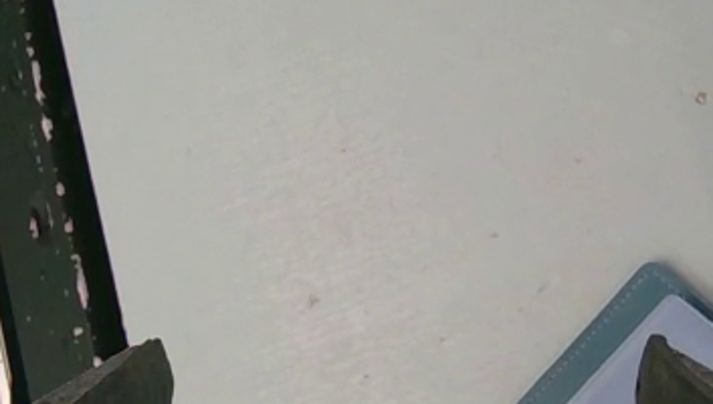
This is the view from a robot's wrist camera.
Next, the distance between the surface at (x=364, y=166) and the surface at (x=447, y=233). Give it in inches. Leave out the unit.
1.7
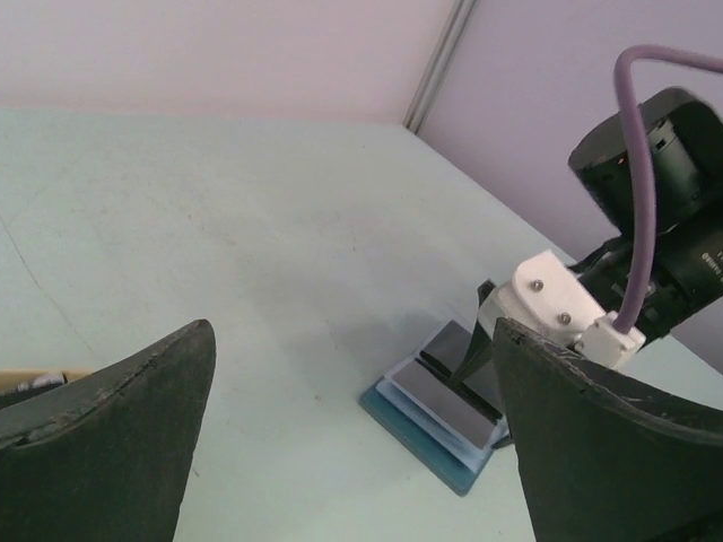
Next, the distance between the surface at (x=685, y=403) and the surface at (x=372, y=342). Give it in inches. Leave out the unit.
14.1
